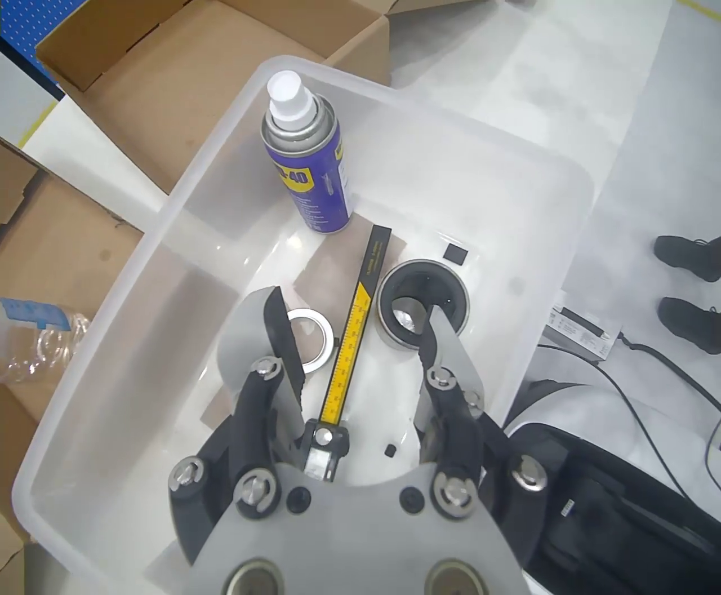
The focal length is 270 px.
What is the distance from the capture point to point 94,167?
10.76 inches

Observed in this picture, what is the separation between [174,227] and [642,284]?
1.296 m

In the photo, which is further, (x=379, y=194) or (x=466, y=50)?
(x=466, y=50)

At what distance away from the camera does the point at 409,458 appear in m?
0.196

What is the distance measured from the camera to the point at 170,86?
0.916ft

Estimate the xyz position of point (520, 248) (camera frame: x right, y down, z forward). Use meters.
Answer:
(0.134, -0.048, 0.214)

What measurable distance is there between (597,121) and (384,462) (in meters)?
0.365

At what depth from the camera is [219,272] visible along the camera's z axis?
0.603ft

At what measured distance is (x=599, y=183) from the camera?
22.6cm

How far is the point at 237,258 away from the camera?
19.6 centimetres

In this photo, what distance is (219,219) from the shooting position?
0.533ft

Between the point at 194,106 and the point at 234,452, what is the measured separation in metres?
0.350

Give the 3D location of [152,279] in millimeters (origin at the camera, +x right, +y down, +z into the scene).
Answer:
(-106, -15, 138)

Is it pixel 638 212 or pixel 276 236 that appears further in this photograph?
pixel 638 212

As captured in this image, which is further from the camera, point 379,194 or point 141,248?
point 379,194

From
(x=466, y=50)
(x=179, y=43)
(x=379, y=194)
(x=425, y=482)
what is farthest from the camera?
(x=179, y=43)

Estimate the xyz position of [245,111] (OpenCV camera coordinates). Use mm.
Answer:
(-62, -112, 148)

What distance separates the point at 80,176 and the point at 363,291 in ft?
1.115

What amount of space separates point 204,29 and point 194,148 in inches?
6.88

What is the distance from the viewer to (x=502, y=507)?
0.063 metres

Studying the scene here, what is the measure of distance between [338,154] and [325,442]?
0.620 feet

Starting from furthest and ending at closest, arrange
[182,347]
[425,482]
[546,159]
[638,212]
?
[638,212]
[182,347]
[546,159]
[425,482]

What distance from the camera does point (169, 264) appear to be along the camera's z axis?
144 millimetres
